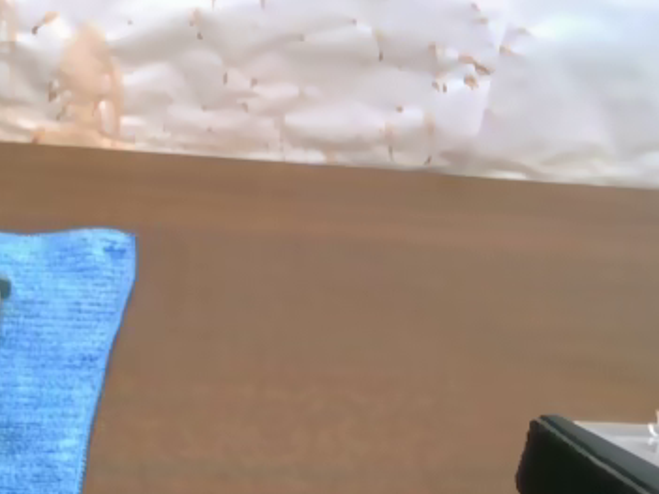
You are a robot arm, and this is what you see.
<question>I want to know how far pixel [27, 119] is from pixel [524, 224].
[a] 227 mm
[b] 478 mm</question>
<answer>[b]</answer>
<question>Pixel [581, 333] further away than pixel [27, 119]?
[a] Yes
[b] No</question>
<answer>[b]</answer>
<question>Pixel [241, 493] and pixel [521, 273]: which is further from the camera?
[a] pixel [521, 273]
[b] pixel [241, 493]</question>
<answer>[a]</answer>
